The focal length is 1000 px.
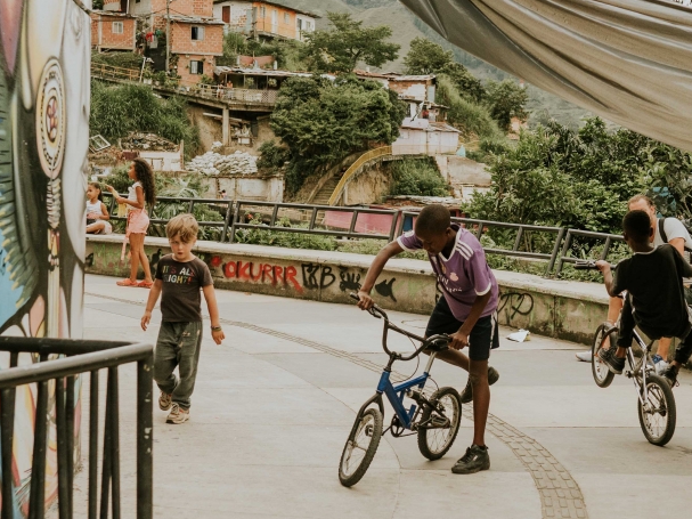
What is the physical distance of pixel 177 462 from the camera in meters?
6.49

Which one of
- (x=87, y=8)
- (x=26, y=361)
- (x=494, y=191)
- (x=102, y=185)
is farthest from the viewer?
(x=102, y=185)

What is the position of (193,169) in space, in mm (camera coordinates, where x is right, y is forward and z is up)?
(-9796, 64537, 5780)

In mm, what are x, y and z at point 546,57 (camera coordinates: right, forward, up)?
(1116, 5545, 1122)

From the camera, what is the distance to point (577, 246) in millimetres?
14720

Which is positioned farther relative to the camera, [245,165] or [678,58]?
[245,165]

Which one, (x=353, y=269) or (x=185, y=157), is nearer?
(x=353, y=269)

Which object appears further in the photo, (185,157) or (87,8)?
(185,157)

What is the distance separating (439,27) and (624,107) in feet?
3.72

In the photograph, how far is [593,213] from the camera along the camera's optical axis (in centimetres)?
1897

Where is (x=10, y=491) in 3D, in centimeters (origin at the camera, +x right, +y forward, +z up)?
(-89, 268, -61)

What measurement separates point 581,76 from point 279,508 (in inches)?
116

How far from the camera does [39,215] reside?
5284 mm

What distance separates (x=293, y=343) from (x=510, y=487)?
5046 mm

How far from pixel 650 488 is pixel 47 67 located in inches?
173

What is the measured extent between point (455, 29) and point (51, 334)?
279cm

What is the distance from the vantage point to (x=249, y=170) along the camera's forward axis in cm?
6627

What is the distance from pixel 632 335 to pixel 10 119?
16.3 feet

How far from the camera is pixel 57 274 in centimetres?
557

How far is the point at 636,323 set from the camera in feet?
25.1

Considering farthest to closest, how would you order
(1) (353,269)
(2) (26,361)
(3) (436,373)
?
(1) (353,269) → (3) (436,373) → (2) (26,361)

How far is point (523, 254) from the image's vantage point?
13.6 m

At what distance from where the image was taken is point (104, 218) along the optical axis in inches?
705
